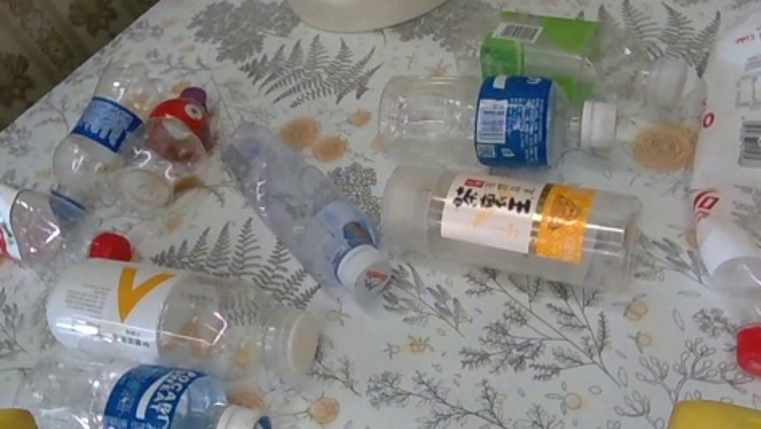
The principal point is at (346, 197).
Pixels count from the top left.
In cm, what is the displacement from the camera's optical center to the blue-labelled bottle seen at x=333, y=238? Use the axes x right, y down, z forward.
=> -0.9, 2.7, 40.5
